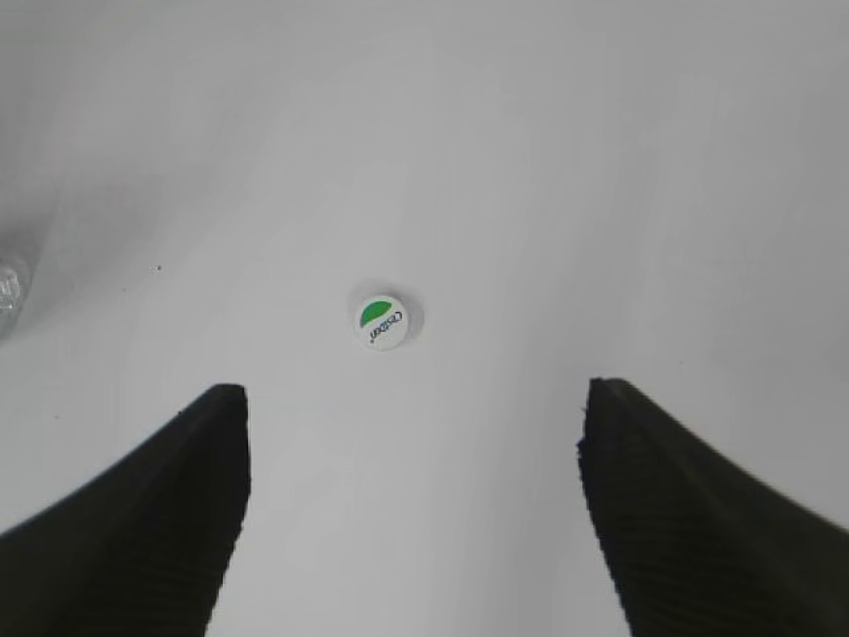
- Planning a pinch grasp: is the cap at (382,320) narrower than the 6 centimeters finger gap?
- Yes
- Find the real distance, not the image one, between the cap at (382,320) and the bottle at (8,284).
- The distance is about 19.9 centimeters.
